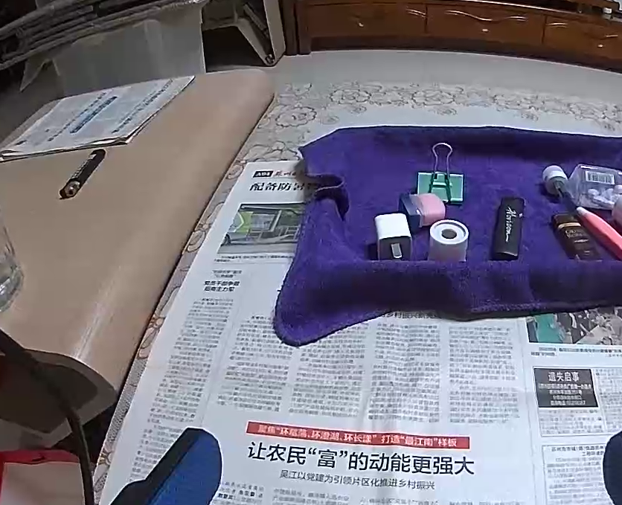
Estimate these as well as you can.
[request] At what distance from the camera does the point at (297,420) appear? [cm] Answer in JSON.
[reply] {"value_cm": 26.5}
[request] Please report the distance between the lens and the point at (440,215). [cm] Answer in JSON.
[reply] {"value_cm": 36.6}
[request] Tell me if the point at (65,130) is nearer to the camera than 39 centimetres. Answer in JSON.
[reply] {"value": false}
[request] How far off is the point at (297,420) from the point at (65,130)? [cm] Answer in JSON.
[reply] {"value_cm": 53.3}
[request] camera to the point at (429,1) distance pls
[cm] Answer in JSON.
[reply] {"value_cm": 184.2}
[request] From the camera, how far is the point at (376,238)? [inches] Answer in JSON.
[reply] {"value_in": 14.7}
